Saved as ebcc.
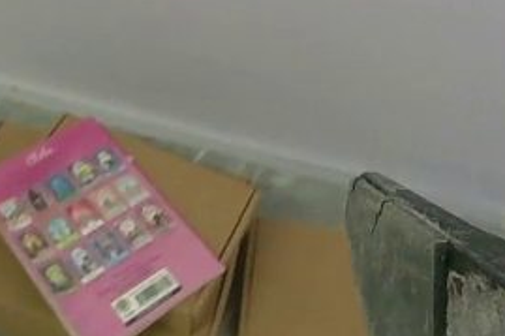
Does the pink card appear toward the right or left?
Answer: left
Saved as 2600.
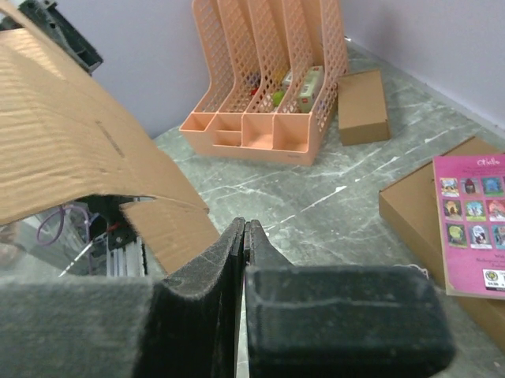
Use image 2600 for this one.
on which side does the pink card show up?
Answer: right
